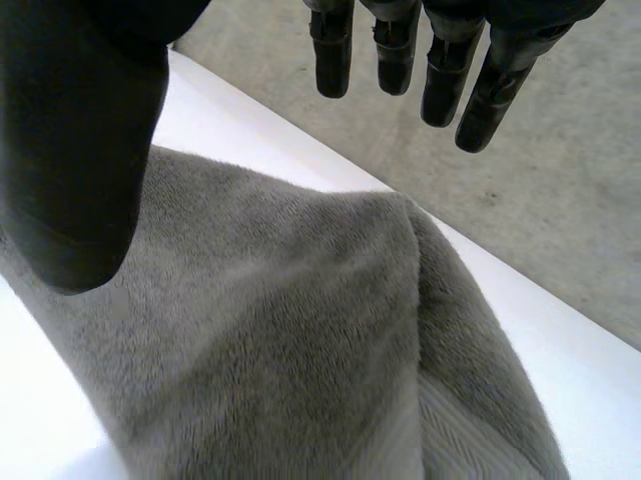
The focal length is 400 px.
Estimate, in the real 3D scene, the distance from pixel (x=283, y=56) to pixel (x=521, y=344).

about 64.8 cm

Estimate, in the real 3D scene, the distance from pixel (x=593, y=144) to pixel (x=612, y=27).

about 14.4 cm

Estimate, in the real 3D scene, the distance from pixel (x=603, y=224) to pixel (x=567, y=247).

about 5.3 cm

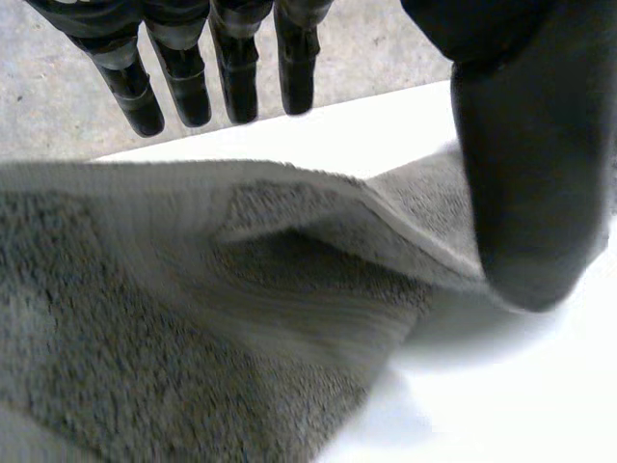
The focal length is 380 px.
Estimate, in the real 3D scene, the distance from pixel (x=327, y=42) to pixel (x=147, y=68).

about 33.1 cm

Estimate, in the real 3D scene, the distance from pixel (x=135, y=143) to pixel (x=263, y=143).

about 20.7 cm

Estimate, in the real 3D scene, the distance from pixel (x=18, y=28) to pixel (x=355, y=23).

about 54.1 cm

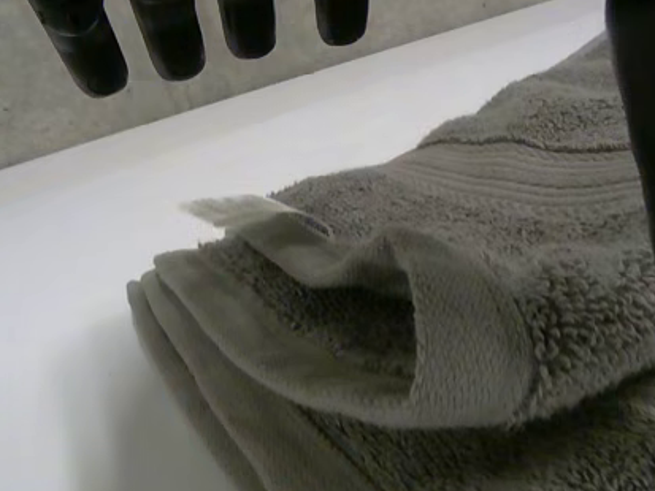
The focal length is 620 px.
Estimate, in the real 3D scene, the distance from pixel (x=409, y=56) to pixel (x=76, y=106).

about 35.4 cm

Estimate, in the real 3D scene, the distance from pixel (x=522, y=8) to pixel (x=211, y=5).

about 41.5 cm

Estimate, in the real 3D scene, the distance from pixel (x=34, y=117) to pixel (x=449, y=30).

about 48.2 cm

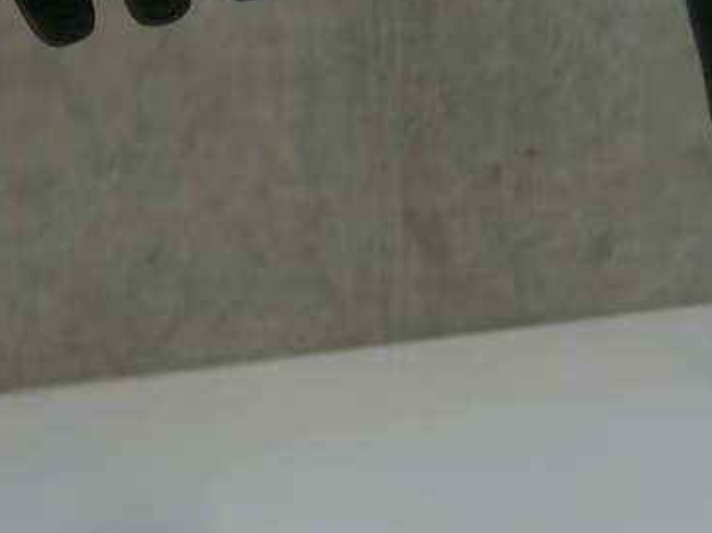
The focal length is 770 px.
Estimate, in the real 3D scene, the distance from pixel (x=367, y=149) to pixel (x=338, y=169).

about 3.1 cm

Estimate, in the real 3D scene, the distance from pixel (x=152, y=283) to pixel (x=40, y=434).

about 15.3 cm

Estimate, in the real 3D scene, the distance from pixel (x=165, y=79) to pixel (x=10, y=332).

about 23.9 cm

